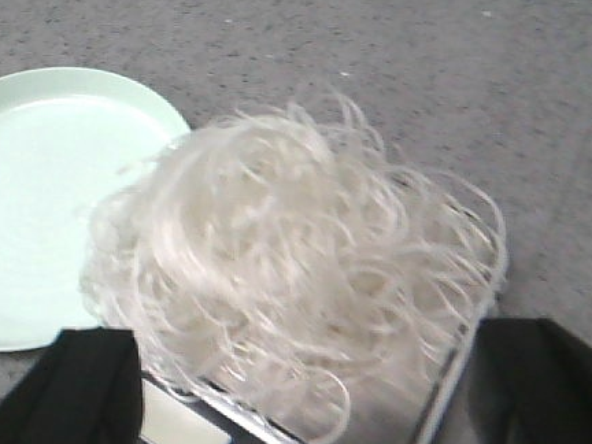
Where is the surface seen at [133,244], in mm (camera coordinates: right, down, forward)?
(-76, 10, 314)

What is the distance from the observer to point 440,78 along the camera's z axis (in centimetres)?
45.0

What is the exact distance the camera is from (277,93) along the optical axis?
443 mm

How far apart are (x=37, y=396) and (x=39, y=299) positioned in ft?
0.95

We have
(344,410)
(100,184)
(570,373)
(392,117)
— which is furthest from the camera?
(392,117)

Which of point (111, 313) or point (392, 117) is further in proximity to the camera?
point (392, 117)

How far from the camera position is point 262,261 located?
0.28 m

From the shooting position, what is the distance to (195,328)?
0.30m

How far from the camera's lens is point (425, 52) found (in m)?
0.46

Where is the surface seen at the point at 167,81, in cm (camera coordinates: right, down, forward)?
(-8.6, -9.4, 44.9)

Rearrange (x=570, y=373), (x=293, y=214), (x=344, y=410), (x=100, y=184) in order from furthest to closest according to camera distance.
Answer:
1. (x=100, y=184)
2. (x=344, y=410)
3. (x=293, y=214)
4. (x=570, y=373)

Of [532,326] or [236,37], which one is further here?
[236,37]

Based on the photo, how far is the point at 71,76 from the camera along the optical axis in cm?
42.5

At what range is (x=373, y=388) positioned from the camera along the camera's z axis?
1.015ft

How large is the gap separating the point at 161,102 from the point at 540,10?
281 mm

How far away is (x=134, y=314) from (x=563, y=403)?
0.24m

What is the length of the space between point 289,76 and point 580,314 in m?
0.23

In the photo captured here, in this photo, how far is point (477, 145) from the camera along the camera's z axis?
42.1cm

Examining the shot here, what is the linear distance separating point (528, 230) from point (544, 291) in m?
0.04

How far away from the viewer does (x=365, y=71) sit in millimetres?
454

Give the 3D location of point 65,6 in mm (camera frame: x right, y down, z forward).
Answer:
(-168, -157, 486)

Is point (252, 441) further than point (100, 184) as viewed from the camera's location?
No

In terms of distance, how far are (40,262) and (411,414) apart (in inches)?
8.35
